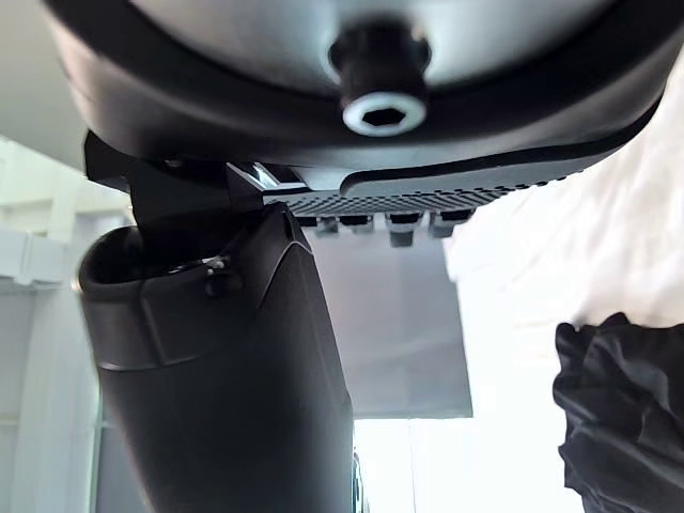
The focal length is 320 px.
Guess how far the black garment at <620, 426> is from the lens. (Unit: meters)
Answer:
I'd estimate 0.299 m.
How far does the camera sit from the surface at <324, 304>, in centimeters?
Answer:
About 9.3 cm from the camera.
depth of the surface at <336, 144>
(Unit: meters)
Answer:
Close to 0.060 m.
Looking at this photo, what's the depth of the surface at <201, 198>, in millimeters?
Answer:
It's 67 mm away.
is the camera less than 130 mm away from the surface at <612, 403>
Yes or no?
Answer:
no
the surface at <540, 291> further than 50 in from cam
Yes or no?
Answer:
no
